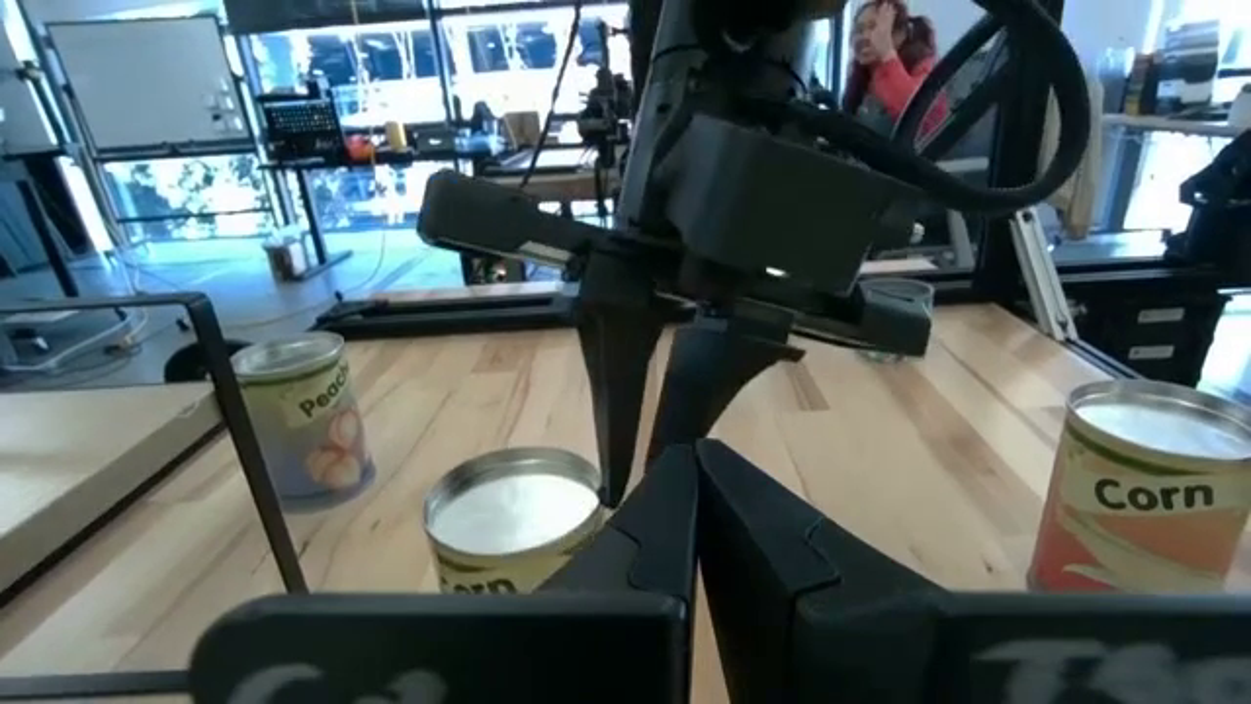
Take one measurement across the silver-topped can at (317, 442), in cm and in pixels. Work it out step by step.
Actual size ≈ 11.1 cm
Edges: (283, 339), (338, 502)
Apparent size = sqrt((338 - 283)^2 + (502 - 339)^2) = 172 px
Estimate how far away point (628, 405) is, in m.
0.22
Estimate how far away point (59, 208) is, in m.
3.48
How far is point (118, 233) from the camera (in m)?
3.69
